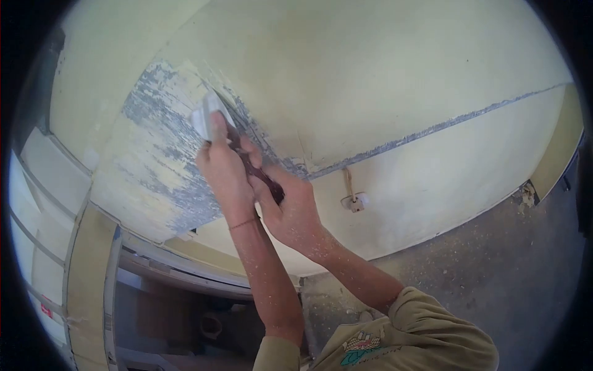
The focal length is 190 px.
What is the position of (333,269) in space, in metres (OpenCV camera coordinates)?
(0.045, 0.116, 0.252)

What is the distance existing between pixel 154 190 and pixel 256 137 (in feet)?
0.94

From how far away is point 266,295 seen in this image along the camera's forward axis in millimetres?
246

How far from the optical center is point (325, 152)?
311mm

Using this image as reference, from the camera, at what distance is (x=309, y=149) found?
30.3cm

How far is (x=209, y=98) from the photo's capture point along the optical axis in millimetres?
206

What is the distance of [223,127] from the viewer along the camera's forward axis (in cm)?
21.0

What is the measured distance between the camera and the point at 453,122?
0.26m

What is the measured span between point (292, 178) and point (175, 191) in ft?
0.95

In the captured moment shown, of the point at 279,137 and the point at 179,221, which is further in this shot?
the point at 179,221

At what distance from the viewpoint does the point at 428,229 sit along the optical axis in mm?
1021

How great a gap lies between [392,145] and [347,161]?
8.8cm

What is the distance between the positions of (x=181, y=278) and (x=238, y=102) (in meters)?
1.01

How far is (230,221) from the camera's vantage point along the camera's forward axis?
21.5 centimetres

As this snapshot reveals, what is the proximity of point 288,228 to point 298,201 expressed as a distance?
1.36 inches

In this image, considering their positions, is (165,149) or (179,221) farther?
(179,221)

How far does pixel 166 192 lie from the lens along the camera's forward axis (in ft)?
1.15

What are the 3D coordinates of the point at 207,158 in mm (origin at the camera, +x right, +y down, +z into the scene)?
(-110, -35, 203)

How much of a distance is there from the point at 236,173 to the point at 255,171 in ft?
0.13

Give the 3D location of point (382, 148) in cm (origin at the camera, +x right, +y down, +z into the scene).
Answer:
(14.3, -7.0, 31.1)
